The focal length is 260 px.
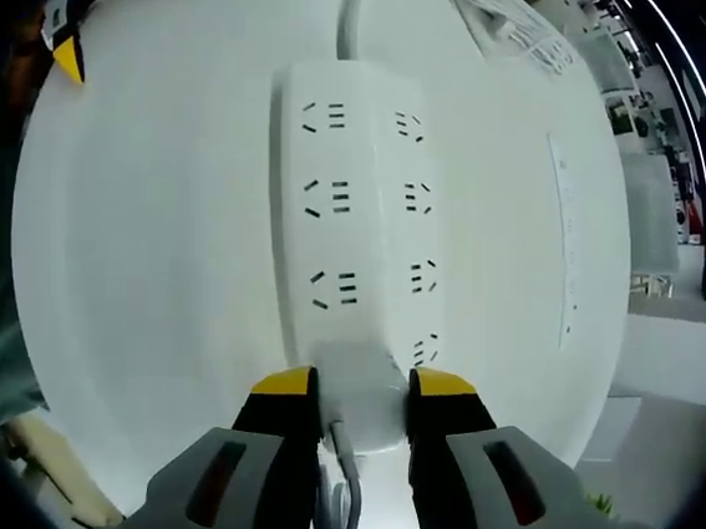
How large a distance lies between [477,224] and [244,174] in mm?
177

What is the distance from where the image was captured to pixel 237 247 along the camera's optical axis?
0.463 ft

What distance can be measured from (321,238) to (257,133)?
0.08m

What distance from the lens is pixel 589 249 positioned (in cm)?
29.1

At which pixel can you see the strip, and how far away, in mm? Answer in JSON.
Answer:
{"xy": [355, 208], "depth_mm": 130}

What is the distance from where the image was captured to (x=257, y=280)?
146 millimetres

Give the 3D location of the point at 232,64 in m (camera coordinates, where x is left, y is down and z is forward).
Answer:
(0.086, -0.137, 0.128)

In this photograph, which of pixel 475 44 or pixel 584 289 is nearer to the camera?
pixel 475 44

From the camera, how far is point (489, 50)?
0.21 m

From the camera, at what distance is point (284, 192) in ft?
0.43

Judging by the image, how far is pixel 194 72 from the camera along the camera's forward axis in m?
0.12

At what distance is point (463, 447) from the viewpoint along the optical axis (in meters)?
0.06

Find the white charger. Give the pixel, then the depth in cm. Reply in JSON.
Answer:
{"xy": [360, 388], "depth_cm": 9.2}

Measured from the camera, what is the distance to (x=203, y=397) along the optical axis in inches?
5.34

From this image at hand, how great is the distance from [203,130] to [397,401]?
0.584 ft

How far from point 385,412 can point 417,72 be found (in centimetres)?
23.8

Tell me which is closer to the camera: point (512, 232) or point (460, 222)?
point (460, 222)

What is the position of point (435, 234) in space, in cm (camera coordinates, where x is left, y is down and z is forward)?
(-4.9, -1.8, 15.2)

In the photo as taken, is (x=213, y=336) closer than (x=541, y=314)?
Yes
